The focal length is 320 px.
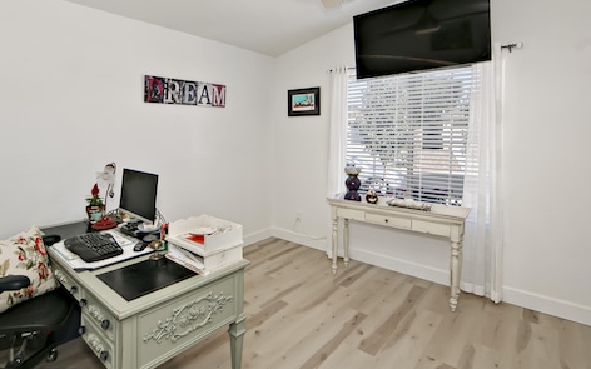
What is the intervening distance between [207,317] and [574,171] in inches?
112

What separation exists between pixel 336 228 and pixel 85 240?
231 centimetres

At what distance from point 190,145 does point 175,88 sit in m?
0.60

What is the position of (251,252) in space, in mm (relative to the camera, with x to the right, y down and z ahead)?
(-548, 797, 3866)

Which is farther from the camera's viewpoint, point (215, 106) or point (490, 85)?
point (215, 106)

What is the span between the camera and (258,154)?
13.5 feet

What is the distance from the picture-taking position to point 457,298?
2943 mm

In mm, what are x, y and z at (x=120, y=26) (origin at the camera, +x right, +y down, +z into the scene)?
(-1494, -1346, 2559)

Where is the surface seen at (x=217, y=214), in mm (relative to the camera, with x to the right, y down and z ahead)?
(-906, 337, 3638)

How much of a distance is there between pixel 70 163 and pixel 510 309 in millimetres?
3713

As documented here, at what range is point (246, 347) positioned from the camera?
86.2 inches

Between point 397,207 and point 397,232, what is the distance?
1.70 feet

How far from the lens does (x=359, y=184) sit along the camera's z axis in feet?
11.1

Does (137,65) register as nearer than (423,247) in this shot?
Yes

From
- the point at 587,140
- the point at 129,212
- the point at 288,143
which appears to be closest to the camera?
the point at 129,212

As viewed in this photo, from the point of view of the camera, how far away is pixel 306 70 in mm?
3898

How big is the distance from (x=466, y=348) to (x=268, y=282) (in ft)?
5.26

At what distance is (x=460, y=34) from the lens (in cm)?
276

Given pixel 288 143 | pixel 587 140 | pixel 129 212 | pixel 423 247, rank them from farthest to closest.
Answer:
pixel 288 143 > pixel 423 247 > pixel 587 140 > pixel 129 212

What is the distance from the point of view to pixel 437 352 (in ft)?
7.52

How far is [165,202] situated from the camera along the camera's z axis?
3.12 m

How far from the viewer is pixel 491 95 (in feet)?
9.26

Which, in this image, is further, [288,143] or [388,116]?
[288,143]
